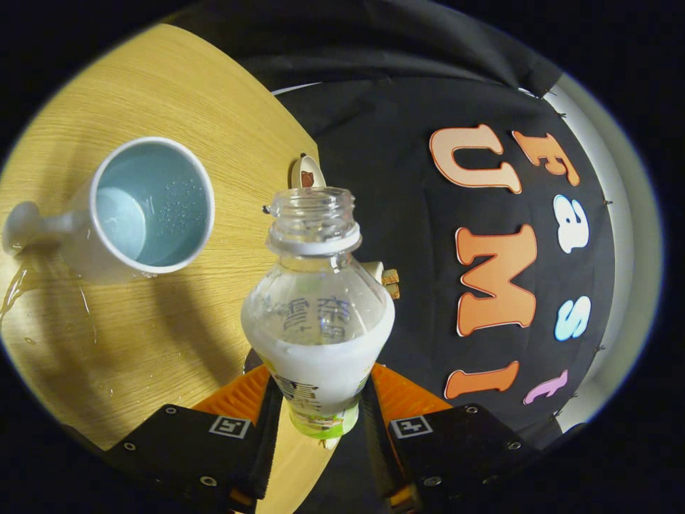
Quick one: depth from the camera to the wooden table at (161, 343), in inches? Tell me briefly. About 6.3 inches from the camera.
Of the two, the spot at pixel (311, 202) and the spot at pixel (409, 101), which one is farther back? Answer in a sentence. The spot at pixel (409, 101) is the more distant one.
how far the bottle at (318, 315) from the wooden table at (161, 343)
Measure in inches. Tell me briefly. About 7.8 inches.
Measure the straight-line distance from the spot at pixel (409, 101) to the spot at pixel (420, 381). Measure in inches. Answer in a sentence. That's roughly 45.3 inches.
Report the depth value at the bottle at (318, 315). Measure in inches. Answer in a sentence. Its depth is about 3.0 inches.
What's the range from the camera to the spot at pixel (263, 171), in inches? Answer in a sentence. I'd say 15.8 inches.
